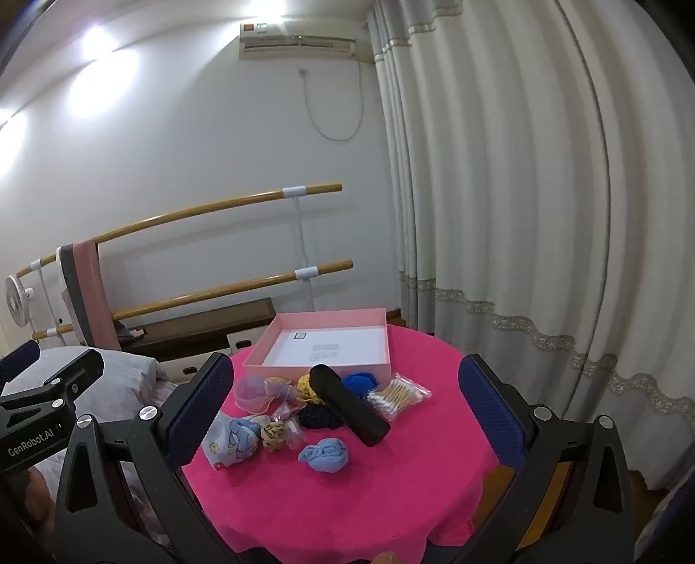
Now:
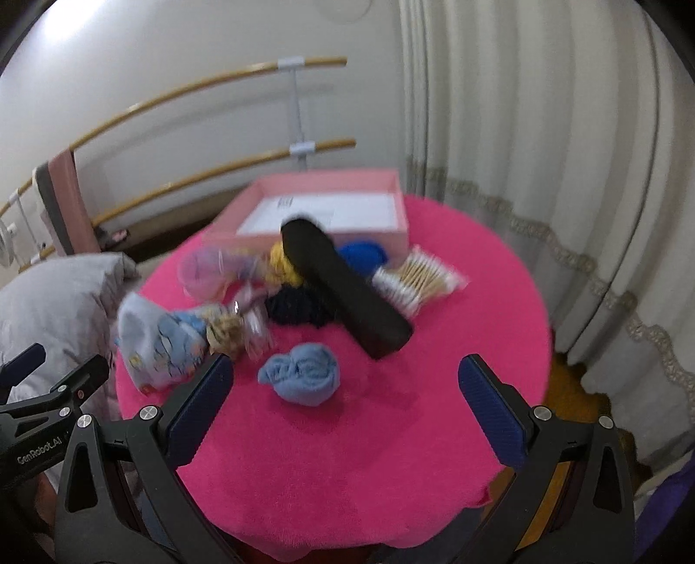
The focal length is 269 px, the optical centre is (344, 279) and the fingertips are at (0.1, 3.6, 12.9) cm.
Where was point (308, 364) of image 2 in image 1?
[329, 448]
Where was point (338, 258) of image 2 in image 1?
[343, 387]
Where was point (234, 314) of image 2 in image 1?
[278, 421]
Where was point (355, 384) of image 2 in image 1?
[359, 460]
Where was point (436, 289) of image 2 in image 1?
[409, 401]
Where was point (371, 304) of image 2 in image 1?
[364, 413]
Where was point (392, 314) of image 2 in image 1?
[379, 419]
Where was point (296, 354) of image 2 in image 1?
[321, 444]
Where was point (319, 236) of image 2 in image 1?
[332, 374]
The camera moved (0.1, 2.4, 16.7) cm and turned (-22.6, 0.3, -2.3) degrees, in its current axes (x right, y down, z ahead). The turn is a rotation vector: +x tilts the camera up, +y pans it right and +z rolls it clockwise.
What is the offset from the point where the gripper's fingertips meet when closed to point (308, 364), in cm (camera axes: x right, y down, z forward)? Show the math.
In image 1: (329, 448)
Lens distortion: too large to triangulate
Depth by eye ≈ 19.4 cm
Right of the camera ≈ -2.7 cm
Down from the camera ≈ 6.4 cm
Offset = (right, down, depth) − fingertips = (-2.7, 6.4, 19.4) − (0.1, 3.6, 12.9) = (-2.8, 2.8, 6.5) cm
Between the fingers? no
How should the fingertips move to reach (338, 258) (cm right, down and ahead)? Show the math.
In image 1: (343, 387)
Lens distortion: too large to triangulate
Depth by eye ≈ 21.6 cm
Right of the camera = (x − centre x) × depth ÷ focal length = (338 − 344) × 21.6 ÷ 269 = -0.5 cm
Down from the camera = (y − centre y) × depth ÷ focal length = (258 − 279) × 21.6 ÷ 269 = -1.7 cm
Offset = (right, down, depth) − fingertips = (-0.5, -1.7, 21.6) − (0.1, 3.6, 12.9) = (-0.6, -5.3, 8.7) cm
Between the fingers? no
